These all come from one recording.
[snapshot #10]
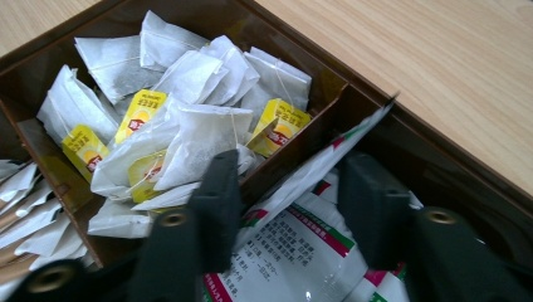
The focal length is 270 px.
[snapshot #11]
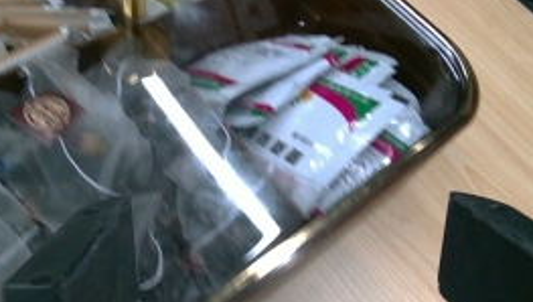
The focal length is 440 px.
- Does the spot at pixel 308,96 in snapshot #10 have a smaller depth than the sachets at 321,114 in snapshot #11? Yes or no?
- yes
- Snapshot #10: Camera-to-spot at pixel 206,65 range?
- 0.135 meters
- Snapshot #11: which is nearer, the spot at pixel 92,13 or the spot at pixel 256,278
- the spot at pixel 256,278
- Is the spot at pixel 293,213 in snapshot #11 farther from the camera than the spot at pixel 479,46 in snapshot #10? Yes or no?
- no
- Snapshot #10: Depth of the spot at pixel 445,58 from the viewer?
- 0.199 meters
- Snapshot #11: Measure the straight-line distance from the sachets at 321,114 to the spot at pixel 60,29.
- 0.119 meters
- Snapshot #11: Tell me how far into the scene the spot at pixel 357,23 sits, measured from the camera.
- 0.263 meters
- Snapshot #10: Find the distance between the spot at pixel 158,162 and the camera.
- 0.122 meters
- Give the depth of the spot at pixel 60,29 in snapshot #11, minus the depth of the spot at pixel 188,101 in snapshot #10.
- 0.058 meters
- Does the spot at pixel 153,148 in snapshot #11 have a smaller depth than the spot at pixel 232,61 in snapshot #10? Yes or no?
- no
